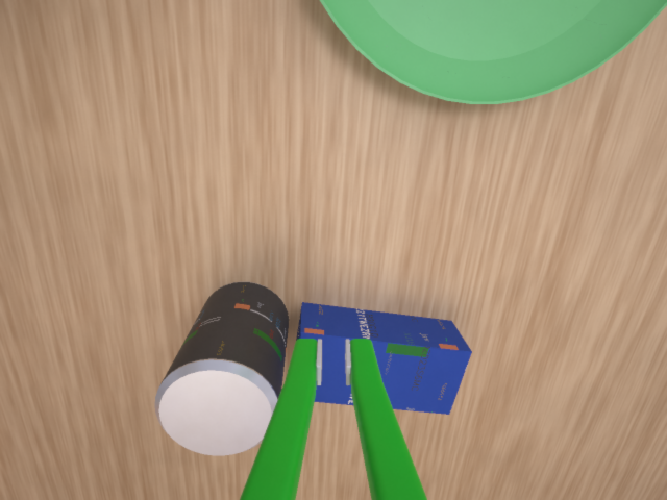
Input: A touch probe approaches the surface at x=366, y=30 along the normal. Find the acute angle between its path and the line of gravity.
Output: 34°.
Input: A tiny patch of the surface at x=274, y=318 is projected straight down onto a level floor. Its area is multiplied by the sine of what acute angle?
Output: 0°.
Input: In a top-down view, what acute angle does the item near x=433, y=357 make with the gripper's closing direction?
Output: 10°.
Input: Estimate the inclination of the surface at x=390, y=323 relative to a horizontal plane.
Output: 90°.
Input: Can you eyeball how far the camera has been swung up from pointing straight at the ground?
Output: 21°.
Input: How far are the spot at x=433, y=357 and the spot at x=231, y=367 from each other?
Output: 0.159 m.
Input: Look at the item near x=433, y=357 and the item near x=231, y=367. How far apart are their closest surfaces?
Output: 0.009 m.
